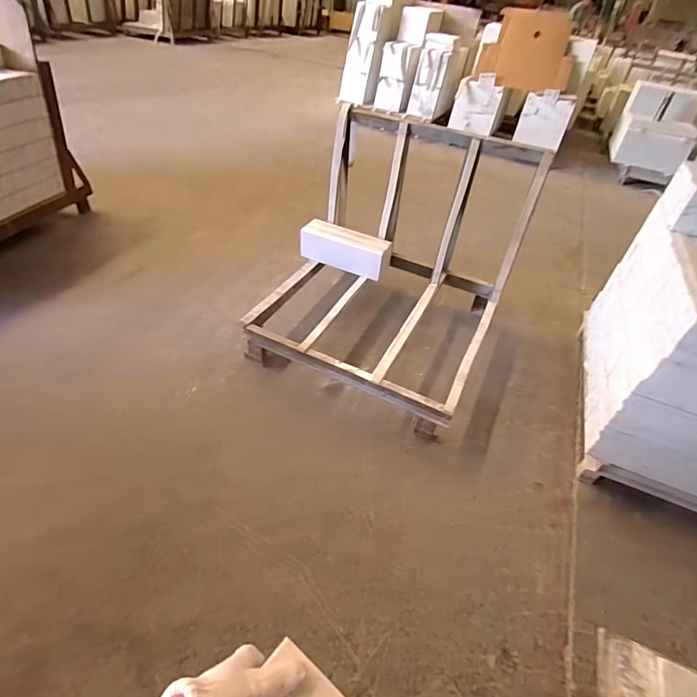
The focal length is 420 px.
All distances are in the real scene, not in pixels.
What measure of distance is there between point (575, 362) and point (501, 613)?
1358 millimetres

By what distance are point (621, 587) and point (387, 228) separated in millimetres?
1763

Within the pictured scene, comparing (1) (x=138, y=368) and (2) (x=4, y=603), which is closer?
(2) (x=4, y=603)

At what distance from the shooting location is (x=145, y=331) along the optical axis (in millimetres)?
2044

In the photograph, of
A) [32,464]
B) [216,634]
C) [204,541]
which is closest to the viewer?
[216,634]

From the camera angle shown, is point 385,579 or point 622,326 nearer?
point 385,579

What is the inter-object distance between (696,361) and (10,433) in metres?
2.432

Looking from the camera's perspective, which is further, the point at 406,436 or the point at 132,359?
the point at 132,359

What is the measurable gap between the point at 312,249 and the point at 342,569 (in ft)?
4.945

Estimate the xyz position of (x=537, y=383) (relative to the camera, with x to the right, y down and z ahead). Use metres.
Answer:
(0.906, 0.166, 1.999)

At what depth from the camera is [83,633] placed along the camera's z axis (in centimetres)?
119.0

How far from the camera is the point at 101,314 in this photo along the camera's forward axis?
2139 mm

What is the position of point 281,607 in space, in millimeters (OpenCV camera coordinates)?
(-199, 771, 1246)

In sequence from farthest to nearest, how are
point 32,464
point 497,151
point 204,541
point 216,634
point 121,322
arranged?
point 121,322
point 497,151
point 32,464
point 204,541
point 216,634

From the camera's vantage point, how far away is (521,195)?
2299mm

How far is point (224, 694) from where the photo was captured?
36.5cm

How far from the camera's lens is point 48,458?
1.580m

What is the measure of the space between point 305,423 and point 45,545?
968mm

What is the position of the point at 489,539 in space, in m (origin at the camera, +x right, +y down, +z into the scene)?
(0.492, 0.669, 1.460)

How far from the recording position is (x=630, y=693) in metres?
0.537

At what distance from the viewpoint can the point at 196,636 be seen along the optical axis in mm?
1206

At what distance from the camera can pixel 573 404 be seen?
1.872m

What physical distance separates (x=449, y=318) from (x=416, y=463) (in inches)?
38.91
